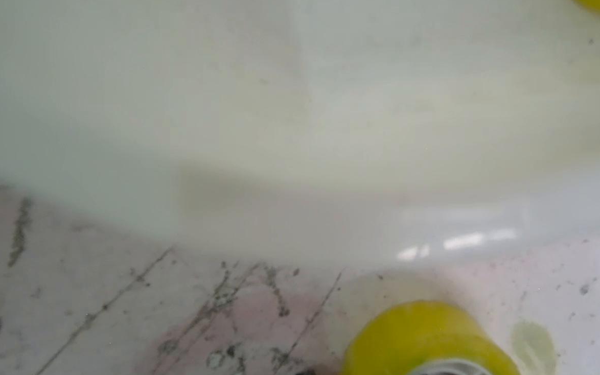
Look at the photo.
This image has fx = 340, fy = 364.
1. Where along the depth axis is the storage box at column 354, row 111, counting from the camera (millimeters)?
around 83 millimeters
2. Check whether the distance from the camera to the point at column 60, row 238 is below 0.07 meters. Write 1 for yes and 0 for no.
0
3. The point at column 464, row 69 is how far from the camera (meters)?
around 0.08 meters
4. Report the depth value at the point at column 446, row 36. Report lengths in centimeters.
around 8 centimeters
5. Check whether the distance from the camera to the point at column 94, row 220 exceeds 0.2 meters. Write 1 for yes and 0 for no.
0
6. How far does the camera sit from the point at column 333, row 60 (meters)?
around 0.08 meters
